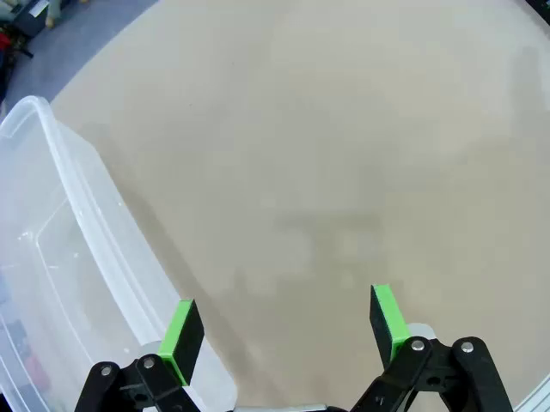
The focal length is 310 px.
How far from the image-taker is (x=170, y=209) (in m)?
0.272

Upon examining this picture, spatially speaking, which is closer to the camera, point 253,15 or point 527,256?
point 527,256

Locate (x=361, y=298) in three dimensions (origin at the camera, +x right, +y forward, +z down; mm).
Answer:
(69, 236, 70)

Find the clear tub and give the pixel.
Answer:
[82, 184]

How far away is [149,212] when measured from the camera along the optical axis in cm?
27.5

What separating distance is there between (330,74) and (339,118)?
0.152ft

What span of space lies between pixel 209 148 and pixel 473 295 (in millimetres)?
267

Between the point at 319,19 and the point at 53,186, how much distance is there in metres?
0.347

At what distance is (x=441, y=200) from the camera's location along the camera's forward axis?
23.4cm

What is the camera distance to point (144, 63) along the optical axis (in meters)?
0.299

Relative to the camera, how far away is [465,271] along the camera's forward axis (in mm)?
224

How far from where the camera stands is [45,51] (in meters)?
1.305

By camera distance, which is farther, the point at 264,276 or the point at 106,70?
the point at 106,70

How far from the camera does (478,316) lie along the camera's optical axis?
0.710ft

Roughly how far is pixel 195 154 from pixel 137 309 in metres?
0.156

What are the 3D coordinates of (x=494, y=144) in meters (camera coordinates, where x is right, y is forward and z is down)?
(0.200, 0.230, -0.060)

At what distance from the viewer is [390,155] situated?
24.6 centimetres

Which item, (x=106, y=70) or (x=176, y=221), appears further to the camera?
(x=106, y=70)
